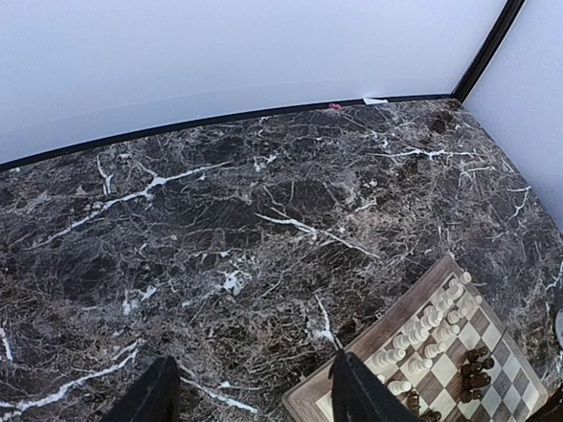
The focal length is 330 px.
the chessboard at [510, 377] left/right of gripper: Right.
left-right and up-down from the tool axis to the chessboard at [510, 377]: Right: 0.336 m / down: 0.241 m.
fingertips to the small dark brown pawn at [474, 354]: Right: 0.264 m / down: 0.203 m / forward: 0.134 m.
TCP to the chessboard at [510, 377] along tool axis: 0.106 m.
